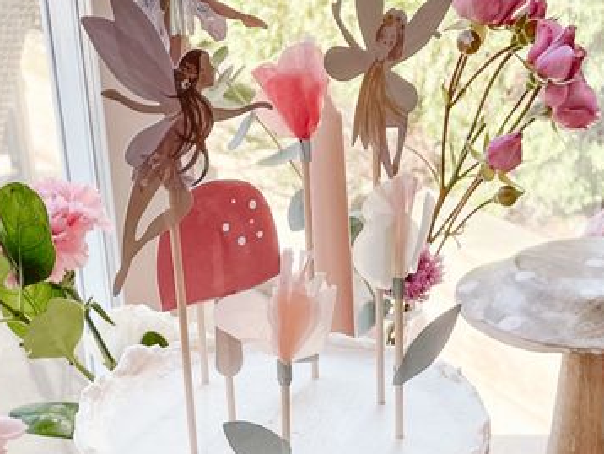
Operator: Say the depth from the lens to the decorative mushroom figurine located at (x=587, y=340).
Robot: That's 40.0 in.
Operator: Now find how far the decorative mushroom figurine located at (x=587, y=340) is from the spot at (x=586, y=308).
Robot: About 1.0 in apart.
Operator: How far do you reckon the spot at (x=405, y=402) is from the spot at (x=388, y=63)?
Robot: Looks like 6.9 in.
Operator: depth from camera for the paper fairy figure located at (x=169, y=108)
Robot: Roughly 31.2 in.
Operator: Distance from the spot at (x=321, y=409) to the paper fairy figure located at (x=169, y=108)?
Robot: My estimate is 7.9 in.
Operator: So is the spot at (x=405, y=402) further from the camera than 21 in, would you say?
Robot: yes
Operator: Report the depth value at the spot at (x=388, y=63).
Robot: About 33.9 in.
